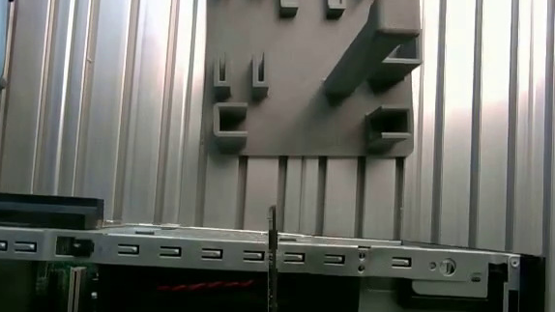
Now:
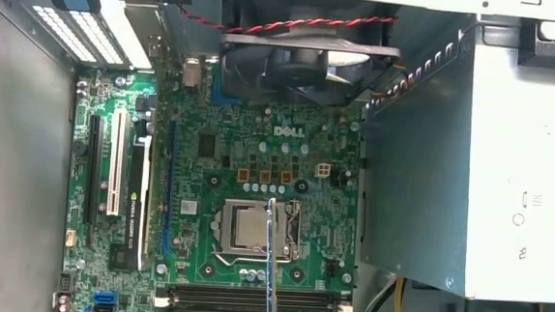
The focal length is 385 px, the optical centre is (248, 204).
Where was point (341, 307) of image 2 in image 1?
out of view
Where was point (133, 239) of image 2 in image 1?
out of view
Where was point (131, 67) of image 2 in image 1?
hidden
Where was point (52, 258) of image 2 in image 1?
out of view
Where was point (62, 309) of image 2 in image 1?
out of view
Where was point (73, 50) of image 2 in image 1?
hidden
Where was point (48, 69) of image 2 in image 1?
hidden
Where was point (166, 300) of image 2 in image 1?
out of view
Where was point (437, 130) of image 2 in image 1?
out of view
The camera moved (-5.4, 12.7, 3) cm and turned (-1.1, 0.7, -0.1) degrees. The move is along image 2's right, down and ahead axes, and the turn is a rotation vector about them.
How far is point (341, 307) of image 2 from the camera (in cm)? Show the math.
Same point in image 1: out of view, so can't triangulate
Depth ≈ 31.3 cm
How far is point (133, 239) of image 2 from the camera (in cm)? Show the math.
Same point in image 1: out of view, so can't triangulate
Depth ≈ 25.0 cm
